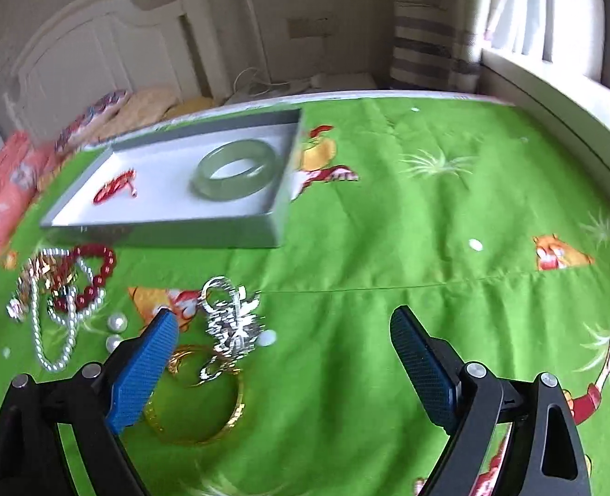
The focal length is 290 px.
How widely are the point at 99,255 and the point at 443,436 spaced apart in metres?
0.286

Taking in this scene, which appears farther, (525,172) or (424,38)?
(424,38)

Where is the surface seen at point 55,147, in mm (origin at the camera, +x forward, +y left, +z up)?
(743, 973, 387)

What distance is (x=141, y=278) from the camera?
19.1 centimetres

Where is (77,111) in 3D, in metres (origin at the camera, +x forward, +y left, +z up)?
(0.976, 1.143, 0.685)

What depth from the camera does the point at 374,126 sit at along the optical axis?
0.960 feet

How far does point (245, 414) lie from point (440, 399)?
0.096 m

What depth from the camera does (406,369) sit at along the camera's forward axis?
93 millimetres

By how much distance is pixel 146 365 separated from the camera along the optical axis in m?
0.077

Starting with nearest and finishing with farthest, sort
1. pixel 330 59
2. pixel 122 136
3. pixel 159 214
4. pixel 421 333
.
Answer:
pixel 421 333, pixel 159 214, pixel 122 136, pixel 330 59

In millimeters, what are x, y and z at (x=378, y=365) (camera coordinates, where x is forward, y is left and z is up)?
(132, -38, -59)

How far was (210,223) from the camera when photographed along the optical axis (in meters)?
0.179

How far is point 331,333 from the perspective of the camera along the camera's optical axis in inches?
5.79

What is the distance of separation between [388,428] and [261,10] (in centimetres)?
111.1

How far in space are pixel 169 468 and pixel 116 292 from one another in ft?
0.456

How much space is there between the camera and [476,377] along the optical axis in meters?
0.066

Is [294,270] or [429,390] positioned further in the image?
[294,270]

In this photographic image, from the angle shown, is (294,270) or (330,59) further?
(330,59)

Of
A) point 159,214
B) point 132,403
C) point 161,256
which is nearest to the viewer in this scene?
point 132,403

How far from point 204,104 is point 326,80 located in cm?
44.6

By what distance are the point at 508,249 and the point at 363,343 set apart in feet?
0.396

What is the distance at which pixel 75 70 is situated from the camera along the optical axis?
0.807 meters

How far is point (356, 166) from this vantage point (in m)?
0.243
